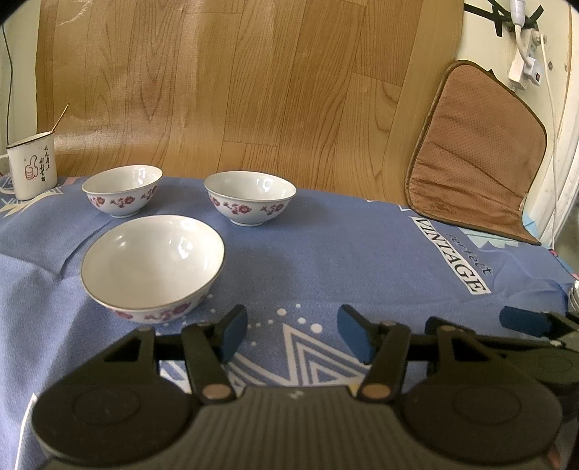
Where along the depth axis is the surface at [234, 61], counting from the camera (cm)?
31 centimetres.
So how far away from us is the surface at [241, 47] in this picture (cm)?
30 centimetres.
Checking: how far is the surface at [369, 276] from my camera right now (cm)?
22 centimetres.
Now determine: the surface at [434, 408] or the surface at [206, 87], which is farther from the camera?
The surface at [206, 87].
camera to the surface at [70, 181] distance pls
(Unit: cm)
27 centimetres.
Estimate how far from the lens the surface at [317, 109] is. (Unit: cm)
36 centimetres.
